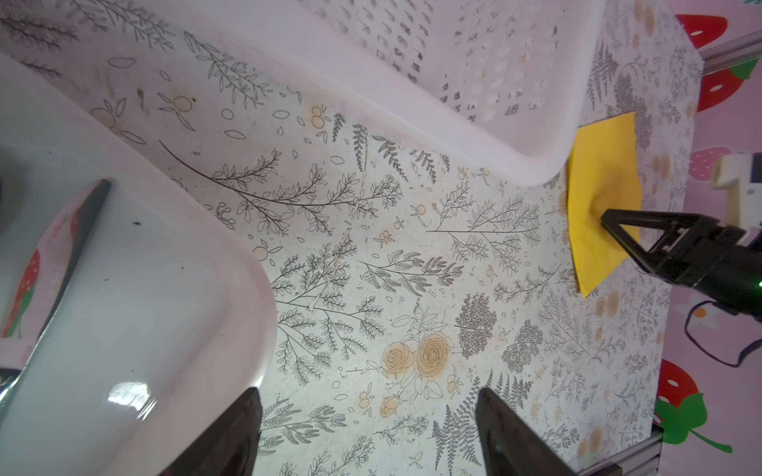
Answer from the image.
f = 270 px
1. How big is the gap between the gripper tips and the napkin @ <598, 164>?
About 440 millimeters
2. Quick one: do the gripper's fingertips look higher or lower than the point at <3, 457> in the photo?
Higher
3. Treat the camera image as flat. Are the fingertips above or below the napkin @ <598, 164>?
Below
